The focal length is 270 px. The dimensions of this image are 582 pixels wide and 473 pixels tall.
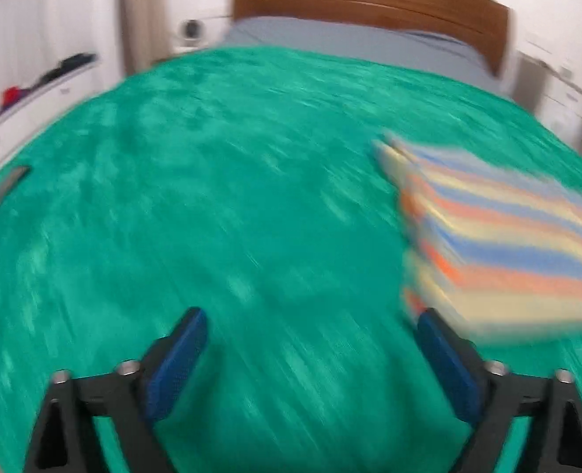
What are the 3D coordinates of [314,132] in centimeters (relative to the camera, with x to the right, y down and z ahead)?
(2.7, -12.7, 31.4)

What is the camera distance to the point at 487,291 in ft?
0.498

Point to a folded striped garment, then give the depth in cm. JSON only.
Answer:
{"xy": [513, 242], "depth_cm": 18.6}

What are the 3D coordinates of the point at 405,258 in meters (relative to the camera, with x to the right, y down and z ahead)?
(0.083, 0.016, 0.184)

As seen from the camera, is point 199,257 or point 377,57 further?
point 377,57

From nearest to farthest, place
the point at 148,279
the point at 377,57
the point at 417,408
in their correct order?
the point at 417,408, the point at 148,279, the point at 377,57

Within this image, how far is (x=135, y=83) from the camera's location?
543mm

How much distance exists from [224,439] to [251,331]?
0.065m

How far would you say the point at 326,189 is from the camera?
235 millimetres

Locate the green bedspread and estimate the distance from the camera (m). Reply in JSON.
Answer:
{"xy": [226, 215], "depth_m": 0.210}

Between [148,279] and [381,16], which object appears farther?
[381,16]

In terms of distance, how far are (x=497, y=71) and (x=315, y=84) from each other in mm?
1557

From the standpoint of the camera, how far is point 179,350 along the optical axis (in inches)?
3.45

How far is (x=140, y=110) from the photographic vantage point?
38.0cm

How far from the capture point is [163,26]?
144.8 cm

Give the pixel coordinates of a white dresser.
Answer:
(51,105)

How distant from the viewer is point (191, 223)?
20.4 cm

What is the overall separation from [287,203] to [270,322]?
0.105 metres

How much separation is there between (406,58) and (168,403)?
4.299 feet

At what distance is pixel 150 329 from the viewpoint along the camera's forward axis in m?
0.143
